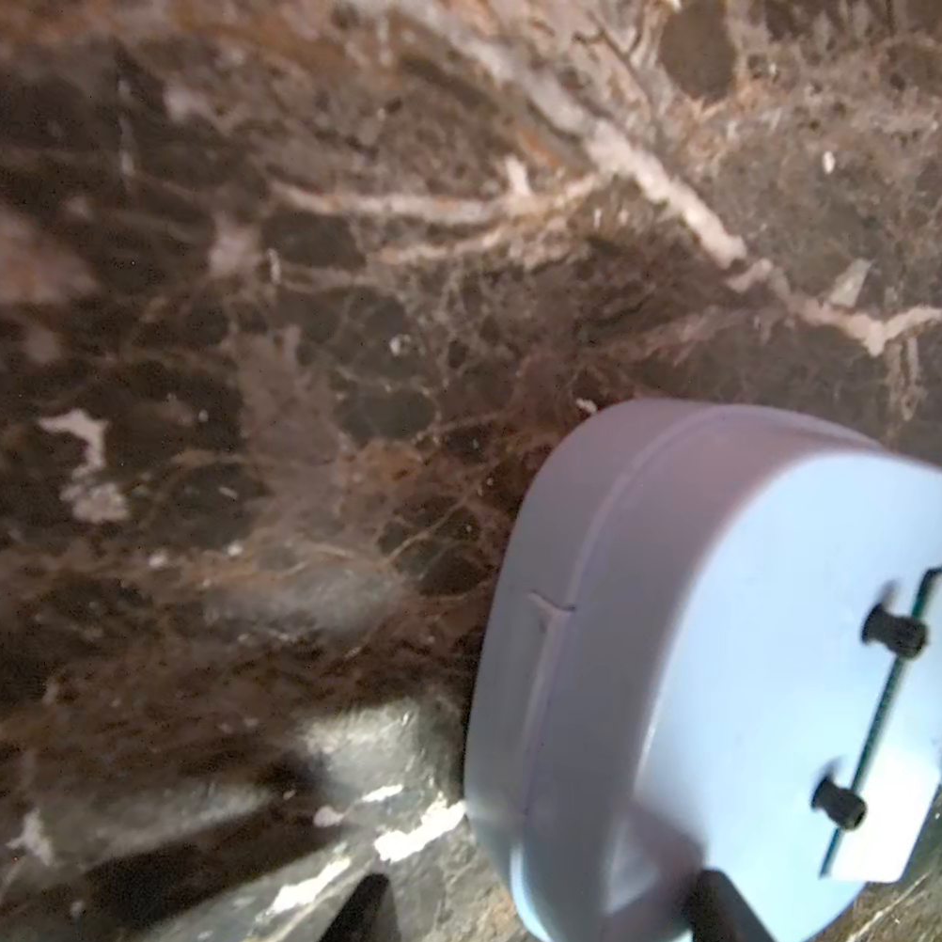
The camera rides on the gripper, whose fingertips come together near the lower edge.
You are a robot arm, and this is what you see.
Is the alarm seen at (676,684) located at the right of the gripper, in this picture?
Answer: yes
